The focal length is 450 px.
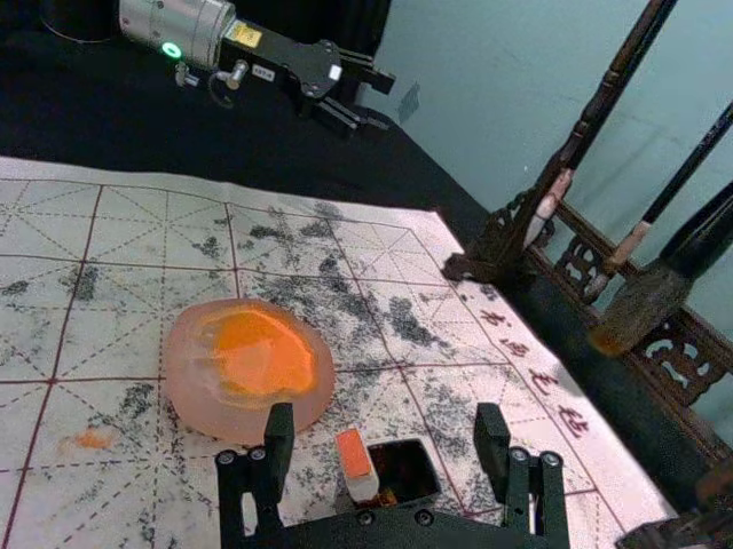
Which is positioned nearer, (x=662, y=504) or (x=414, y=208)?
(x=662, y=504)

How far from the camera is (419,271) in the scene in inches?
16.70

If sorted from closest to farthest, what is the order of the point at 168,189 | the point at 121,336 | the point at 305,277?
the point at 121,336
the point at 305,277
the point at 168,189

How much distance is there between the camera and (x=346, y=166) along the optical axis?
58.3 centimetres

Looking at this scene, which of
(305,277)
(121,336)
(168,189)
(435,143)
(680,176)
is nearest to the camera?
(121,336)

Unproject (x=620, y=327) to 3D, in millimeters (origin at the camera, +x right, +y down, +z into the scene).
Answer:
(162, 34, 284)

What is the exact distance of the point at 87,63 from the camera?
592 mm

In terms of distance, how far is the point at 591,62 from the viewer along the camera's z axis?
48.9cm

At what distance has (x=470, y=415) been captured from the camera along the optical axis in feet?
0.96

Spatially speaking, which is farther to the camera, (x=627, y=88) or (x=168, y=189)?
(x=627, y=88)

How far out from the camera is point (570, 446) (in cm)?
29.6

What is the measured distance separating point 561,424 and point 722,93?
315 mm

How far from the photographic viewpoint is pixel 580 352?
0.39m

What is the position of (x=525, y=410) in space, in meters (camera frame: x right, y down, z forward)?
(0.112, 0.094, 0.311)

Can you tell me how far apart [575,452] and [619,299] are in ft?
0.34

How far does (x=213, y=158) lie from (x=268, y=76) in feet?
0.47

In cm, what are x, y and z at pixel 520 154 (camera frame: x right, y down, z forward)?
(20.0, -15.3, 57.3)

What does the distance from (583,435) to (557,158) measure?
22.2cm

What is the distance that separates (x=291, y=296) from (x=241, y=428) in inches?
4.98

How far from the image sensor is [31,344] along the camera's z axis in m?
0.23

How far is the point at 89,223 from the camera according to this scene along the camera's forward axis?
1.072 ft

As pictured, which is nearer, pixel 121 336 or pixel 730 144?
pixel 121 336

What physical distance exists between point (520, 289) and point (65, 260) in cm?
38.9
